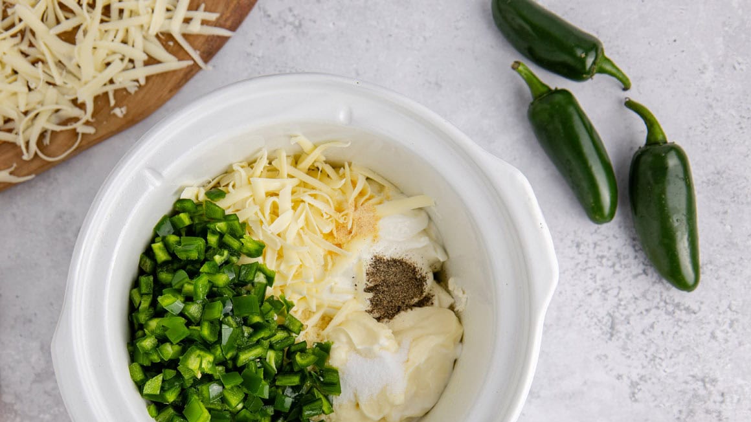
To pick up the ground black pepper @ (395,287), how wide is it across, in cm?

3 centimetres

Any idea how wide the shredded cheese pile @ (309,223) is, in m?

0.09 metres wide.

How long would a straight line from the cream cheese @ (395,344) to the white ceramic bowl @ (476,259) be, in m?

Close to 0.06 metres.

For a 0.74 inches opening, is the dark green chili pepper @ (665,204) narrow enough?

no

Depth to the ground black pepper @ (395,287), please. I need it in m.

About 0.48 metres from the camera.

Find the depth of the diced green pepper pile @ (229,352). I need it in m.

About 0.46 metres from the camera.

